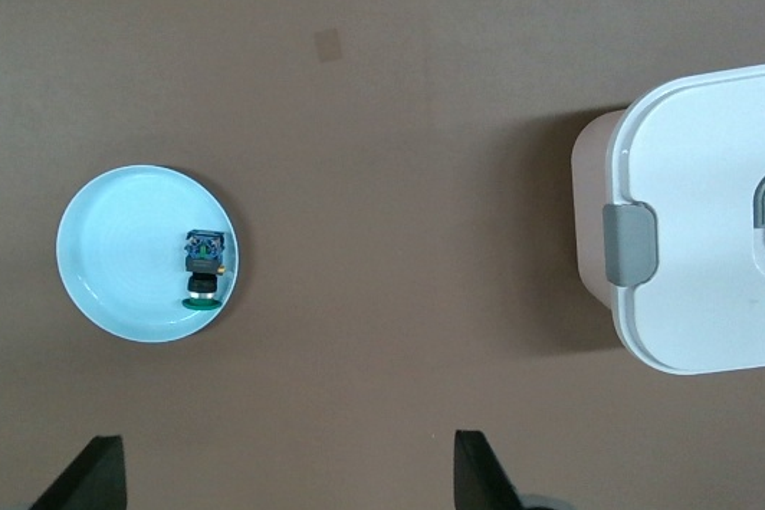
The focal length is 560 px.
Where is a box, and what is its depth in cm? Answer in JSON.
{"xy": [696, 240], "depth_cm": 42.2}
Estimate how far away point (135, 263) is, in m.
0.582
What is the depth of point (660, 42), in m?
0.545
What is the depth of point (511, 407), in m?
0.611
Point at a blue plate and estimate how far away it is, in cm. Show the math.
Location: (122, 255)
Endpoints: (56, 254), (239, 254)
Span in pixels = 239 − 56 = 183 px
Actual span ≈ 18.6 cm
Depth = focal length × actual span / span in pixels = 560 × 18.6 / 183 = 56.9 cm
